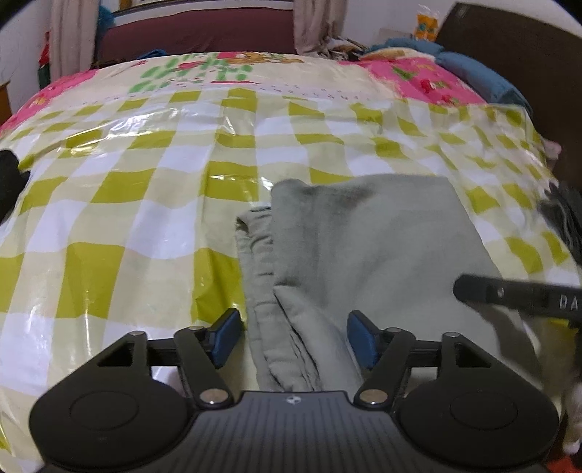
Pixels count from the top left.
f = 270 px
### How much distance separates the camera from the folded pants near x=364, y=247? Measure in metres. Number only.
0.167

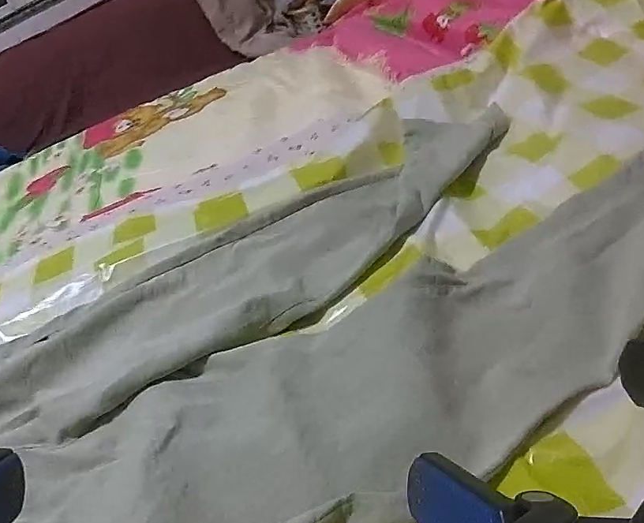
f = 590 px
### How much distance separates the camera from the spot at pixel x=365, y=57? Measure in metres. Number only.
0.929

